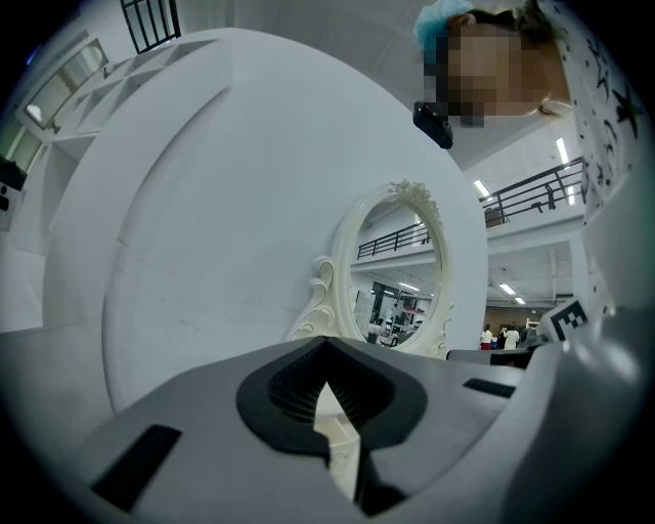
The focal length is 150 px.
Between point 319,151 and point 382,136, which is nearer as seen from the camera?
point 319,151

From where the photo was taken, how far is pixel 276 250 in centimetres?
43.1

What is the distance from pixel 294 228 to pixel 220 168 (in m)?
0.329

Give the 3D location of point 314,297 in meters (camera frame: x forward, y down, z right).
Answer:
(0.413, 0.095, -0.035)

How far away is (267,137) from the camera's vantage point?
45.1 cm

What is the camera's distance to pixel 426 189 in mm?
541

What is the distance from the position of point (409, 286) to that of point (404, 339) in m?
0.204

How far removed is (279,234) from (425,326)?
25.15 inches

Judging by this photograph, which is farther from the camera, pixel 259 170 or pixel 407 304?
pixel 407 304

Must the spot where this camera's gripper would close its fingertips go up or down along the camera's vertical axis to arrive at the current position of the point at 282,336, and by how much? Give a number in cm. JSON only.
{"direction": "down", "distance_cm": 16.0}

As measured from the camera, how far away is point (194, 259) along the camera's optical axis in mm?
363

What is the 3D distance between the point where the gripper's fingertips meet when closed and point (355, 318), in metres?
0.374

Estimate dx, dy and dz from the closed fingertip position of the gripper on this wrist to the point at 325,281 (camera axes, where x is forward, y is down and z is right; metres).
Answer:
(0.306, 0.000, -0.012)

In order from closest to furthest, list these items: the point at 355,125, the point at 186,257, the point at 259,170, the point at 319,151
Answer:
the point at 186,257, the point at 259,170, the point at 319,151, the point at 355,125

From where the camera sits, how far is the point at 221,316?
371mm

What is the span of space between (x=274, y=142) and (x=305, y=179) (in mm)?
194

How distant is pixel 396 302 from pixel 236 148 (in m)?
0.785

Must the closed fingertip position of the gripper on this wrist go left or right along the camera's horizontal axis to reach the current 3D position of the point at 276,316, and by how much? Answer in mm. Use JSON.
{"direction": "left", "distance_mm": 151}

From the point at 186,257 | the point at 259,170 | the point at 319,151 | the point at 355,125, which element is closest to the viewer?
the point at 186,257

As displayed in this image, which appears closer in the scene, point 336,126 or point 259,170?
point 259,170

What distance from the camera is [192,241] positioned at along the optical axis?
36.5 cm

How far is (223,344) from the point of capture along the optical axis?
0.363 metres

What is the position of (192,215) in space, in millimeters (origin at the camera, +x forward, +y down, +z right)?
(369, -142, -405)

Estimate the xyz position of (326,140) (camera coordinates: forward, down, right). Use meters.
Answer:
(0.510, -0.473, -0.002)

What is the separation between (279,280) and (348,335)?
0.813 feet

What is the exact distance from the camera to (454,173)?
791 mm

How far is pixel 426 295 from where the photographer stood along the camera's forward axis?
0.569 meters
